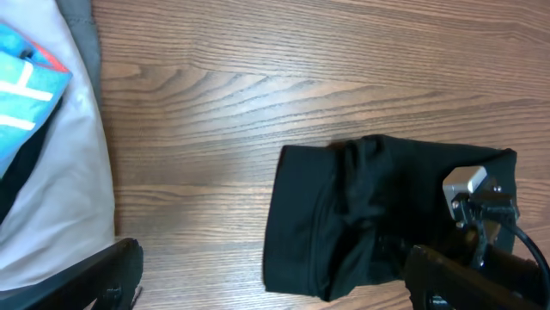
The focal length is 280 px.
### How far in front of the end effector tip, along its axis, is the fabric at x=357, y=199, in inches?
8.2

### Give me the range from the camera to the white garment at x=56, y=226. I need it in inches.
8.8

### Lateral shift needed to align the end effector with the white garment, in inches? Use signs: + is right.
-7.0

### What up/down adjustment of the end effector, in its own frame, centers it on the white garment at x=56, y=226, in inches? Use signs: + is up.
-3.1

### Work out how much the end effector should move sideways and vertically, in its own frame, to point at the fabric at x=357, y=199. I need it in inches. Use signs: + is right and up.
3.9, -4.8

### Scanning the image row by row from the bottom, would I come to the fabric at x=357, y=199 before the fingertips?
no

